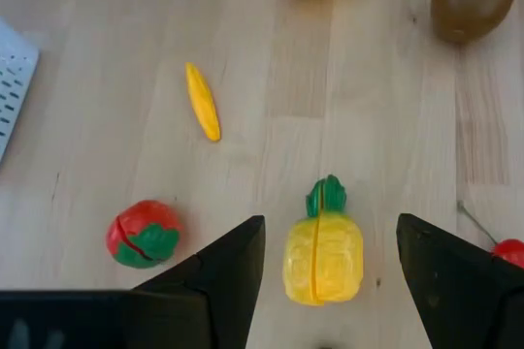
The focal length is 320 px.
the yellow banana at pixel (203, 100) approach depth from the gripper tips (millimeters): 144
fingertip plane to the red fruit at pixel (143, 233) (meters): 0.068
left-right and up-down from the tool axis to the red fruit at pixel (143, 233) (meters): left: 0.102, then down: 0.040
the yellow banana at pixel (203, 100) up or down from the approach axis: up
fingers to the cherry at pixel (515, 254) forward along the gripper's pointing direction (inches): 2.4
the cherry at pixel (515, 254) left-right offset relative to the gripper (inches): right: 4.7
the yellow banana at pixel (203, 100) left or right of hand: left
